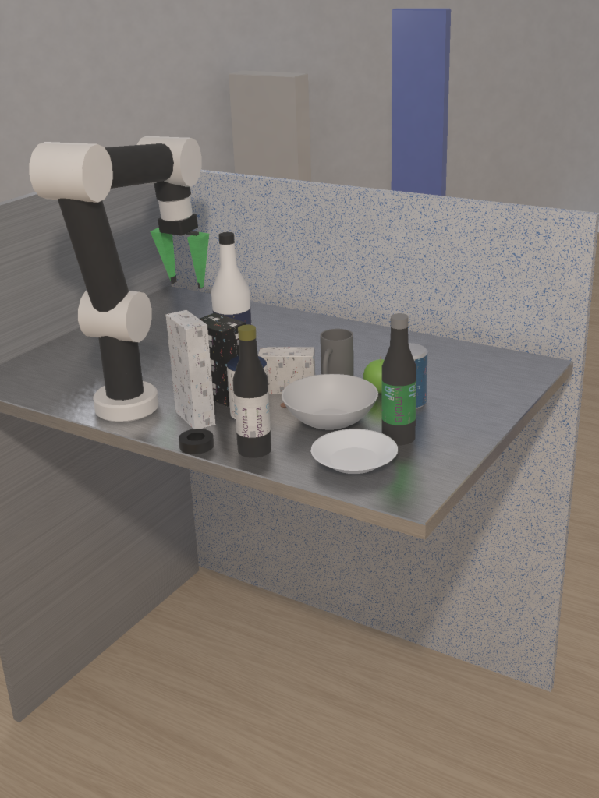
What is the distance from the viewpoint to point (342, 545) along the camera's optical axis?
262.9 cm

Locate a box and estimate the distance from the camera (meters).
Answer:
[191,368], 1.757 meters

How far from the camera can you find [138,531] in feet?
8.746

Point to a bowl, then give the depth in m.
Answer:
(330, 400), 1.875 m

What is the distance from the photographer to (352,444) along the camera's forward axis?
5.654 ft

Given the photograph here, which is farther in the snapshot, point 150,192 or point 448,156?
point 448,156

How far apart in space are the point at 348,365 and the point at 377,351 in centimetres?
20.6

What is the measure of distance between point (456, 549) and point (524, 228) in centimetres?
83.6

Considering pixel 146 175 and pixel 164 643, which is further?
pixel 164 643

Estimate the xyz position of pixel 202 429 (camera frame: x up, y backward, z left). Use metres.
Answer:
(-0.056, -1.769, 0.175)

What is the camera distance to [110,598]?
2.620 metres

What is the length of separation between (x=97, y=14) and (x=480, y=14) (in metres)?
2.139

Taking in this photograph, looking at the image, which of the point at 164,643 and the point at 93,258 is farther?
the point at 164,643

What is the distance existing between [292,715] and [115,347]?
1100mm

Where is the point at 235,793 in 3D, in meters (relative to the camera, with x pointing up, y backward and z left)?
(-0.882, -2.190, 0.144)

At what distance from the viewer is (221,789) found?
2201 mm

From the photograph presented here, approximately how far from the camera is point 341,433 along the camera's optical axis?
1.733 metres

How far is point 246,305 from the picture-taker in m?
1.936

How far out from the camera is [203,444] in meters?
1.722
